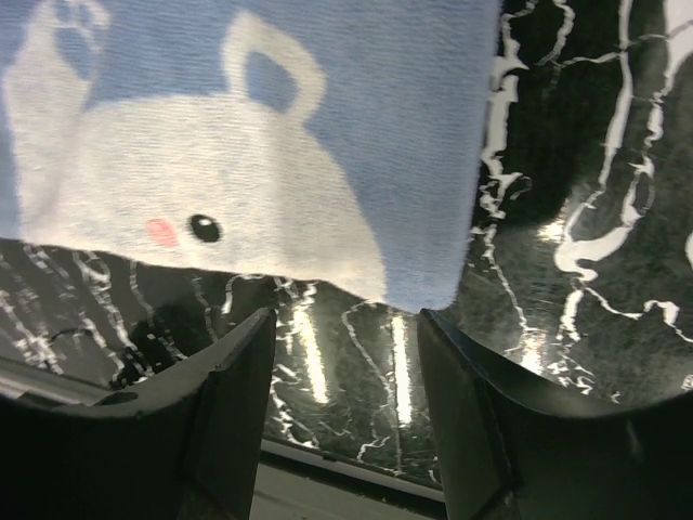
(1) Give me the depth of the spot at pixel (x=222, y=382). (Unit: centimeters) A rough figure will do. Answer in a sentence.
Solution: From where the picture was taken, the spot at pixel (x=222, y=382) is about 9 centimeters away.
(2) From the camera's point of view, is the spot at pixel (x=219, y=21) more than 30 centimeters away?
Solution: nope
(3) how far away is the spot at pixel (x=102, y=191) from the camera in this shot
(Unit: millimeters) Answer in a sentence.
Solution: From where the picture was taken, the spot at pixel (x=102, y=191) is about 180 millimeters away.
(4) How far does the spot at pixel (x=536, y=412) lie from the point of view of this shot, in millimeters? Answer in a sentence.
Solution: The z-distance from the camera to the spot at pixel (x=536, y=412) is 60 millimeters.
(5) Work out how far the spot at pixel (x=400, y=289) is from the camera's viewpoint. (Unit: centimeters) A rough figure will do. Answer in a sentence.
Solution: Along the camera's viewing axis, the spot at pixel (x=400, y=289) is 17 centimeters out.
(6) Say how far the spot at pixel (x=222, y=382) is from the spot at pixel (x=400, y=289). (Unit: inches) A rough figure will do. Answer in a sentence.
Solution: The distance from the spot at pixel (x=222, y=382) to the spot at pixel (x=400, y=289) is 4 inches.
